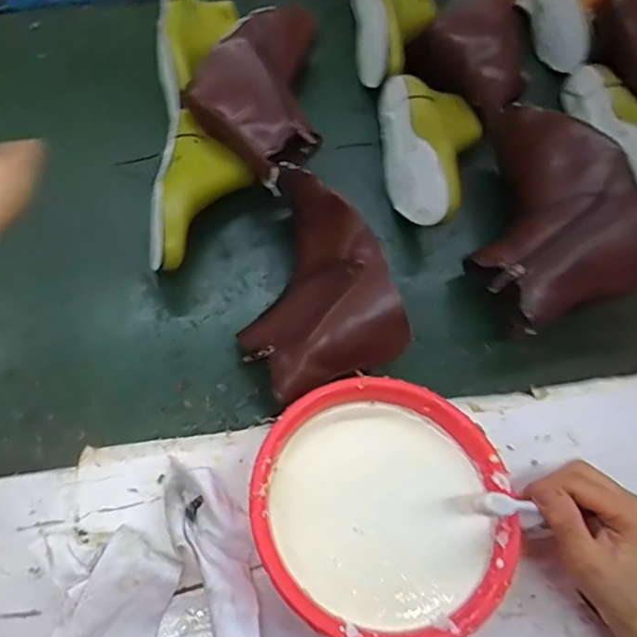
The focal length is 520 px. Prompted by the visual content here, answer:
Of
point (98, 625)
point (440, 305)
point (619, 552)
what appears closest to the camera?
point (98, 625)

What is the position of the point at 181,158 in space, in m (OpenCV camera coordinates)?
(-0.162, -0.187, 0.603)

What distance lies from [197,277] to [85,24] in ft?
1.63

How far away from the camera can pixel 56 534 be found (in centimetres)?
38.8

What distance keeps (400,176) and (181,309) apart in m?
0.30

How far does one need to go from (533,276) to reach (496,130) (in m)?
0.24

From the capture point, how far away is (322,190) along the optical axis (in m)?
0.52

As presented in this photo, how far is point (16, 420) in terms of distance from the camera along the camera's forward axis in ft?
1.56

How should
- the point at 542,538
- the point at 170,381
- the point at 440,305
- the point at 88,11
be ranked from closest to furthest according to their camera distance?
the point at 542,538 < the point at 170,381 < the point at 440,305 < the point at 88,11

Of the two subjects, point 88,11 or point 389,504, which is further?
point 88,11

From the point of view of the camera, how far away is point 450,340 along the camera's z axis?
23.28 inches

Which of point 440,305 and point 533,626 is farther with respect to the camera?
point 440,305

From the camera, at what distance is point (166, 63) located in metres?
0.69

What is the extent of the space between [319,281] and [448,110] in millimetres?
338

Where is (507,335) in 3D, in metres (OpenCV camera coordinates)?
(0.190, 0.019, 0.575)

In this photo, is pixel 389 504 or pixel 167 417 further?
pixel 167 417

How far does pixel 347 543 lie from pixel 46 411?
1.035ft

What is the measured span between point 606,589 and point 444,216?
36.8cm

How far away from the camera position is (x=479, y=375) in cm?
55.8

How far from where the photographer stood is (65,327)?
1.798 ft

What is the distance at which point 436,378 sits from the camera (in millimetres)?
562

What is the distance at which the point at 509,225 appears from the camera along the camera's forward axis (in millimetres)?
629

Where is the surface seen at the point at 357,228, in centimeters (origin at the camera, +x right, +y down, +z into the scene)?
(3.3, -8.2, 49.8)
